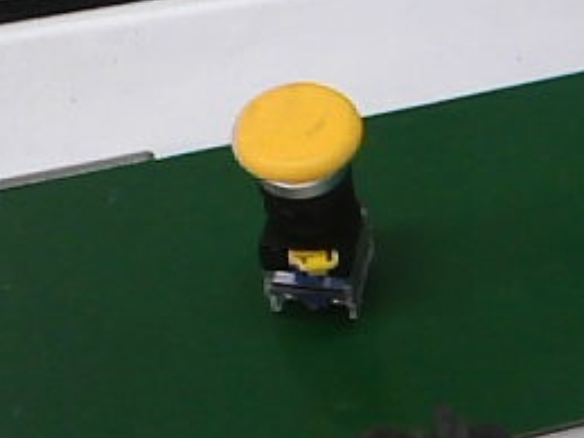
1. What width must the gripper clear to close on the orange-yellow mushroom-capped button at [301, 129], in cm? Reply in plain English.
From the image, the width of the orange-yellow mushroom-capped button at [301, 129] is estimated at 3.5 centimetres.
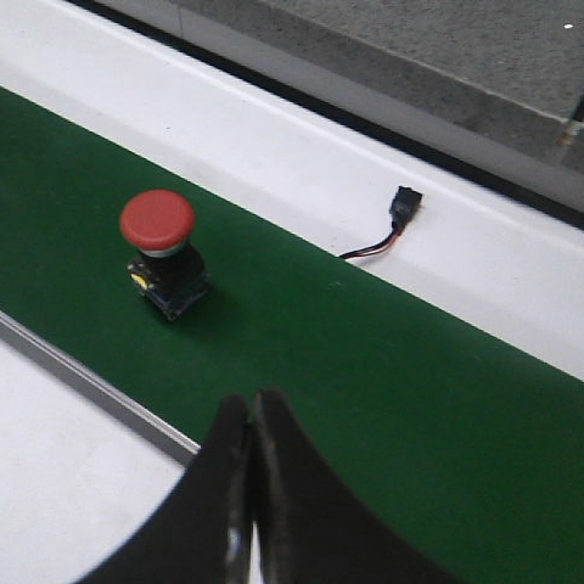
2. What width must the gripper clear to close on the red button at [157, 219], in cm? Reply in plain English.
From the image, the width of the red button at [157, 219] is estimated at 3.7 centimetres.
